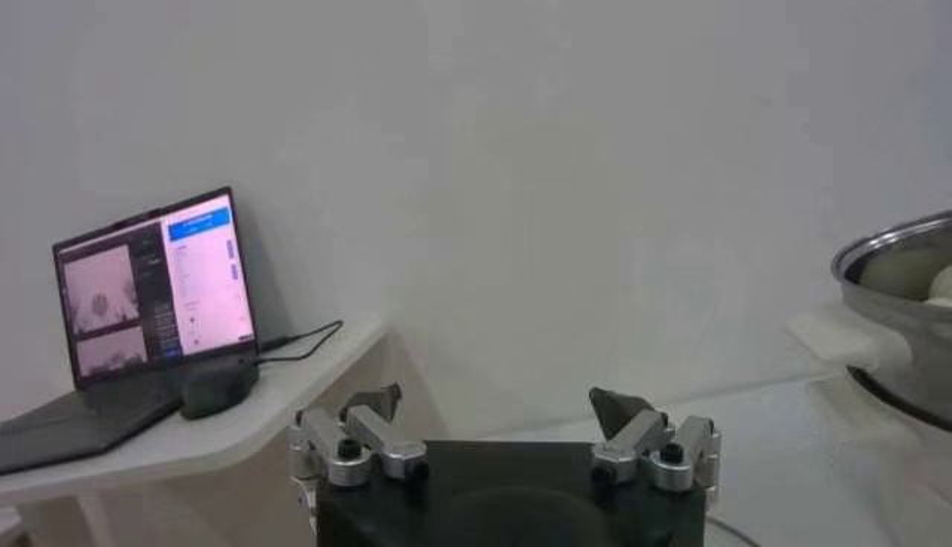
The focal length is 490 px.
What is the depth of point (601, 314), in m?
0.65
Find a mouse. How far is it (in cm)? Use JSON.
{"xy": [216, 388], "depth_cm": 49.3}
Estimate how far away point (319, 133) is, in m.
0.69
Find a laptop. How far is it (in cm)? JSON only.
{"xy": [150, 274], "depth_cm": 74.9}
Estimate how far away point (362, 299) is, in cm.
71.9
